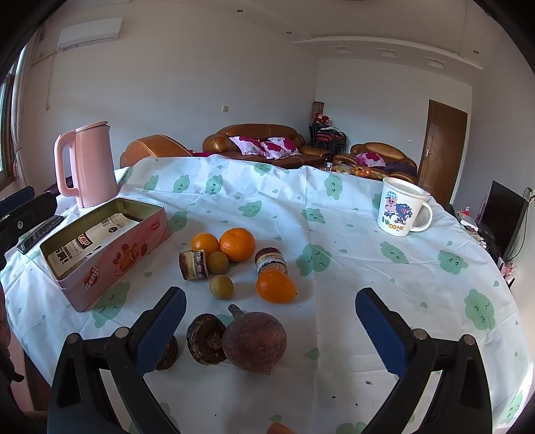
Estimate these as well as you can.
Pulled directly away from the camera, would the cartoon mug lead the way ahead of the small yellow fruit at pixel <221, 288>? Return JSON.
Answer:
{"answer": "yes"}
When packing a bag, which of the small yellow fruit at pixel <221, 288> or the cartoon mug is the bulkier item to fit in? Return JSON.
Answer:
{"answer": "the cartoon mug"}
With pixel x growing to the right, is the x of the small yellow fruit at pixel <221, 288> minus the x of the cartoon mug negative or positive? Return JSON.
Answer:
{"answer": "negative"}
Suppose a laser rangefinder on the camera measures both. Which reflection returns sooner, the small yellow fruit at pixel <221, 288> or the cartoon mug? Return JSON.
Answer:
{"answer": "the small yellow fruit"}
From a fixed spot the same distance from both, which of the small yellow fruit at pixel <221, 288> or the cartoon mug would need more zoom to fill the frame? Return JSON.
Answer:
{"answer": "the small yellow fruit"}
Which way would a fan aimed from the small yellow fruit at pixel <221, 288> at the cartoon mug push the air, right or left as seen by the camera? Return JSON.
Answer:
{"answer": "right"}
